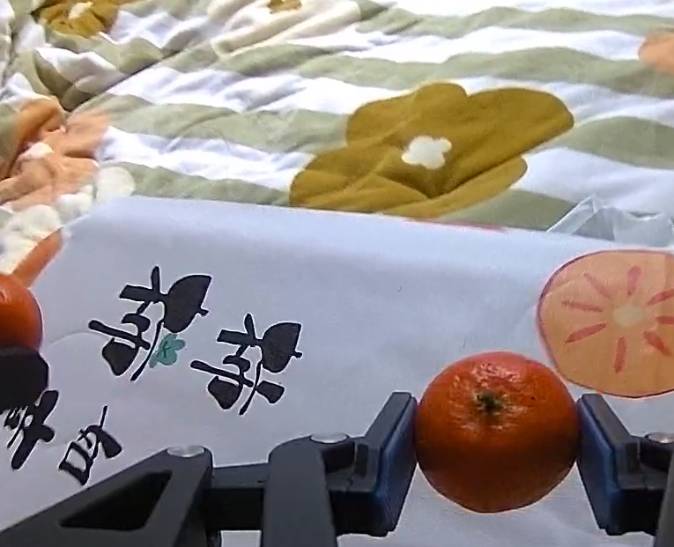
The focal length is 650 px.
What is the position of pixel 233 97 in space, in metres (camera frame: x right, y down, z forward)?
(-0.151, -0.242, 0.894)

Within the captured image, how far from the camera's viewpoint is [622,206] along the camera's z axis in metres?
0.54

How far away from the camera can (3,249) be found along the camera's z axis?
781mm

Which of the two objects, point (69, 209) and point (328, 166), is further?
point (69, 209)

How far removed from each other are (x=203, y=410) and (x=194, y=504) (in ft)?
0.70

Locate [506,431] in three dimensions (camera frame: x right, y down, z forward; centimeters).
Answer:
(3.1, 3.0, 11.8)

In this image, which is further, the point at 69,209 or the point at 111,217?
the point at 69,209

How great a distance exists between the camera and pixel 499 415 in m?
0.12

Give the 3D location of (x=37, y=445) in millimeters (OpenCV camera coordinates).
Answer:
(-156, 85, 301)

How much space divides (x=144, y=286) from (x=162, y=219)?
2.20 inches

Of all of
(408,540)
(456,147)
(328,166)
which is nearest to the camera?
(408,540)

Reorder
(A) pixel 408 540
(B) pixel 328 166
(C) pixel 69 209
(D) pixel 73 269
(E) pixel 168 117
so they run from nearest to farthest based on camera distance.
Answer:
(A) pixel 408 540 → (D) pixel 73 269 → (B) pixel 328 166 → (C) pixel 69 209 → (E) pixel 168 117

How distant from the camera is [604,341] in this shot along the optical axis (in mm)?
260

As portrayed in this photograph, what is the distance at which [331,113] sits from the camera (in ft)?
2.60

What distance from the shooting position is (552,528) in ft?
0.70

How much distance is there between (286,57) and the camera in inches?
36.00

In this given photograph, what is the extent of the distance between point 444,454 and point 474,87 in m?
0.68

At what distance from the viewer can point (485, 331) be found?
0.28 meters

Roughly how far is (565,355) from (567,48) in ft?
1.99

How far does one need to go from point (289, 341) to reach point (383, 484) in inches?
8.20

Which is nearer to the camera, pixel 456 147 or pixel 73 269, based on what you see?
pixel 73 269

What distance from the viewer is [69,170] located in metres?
0.88

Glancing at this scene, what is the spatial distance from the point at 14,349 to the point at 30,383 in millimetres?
11
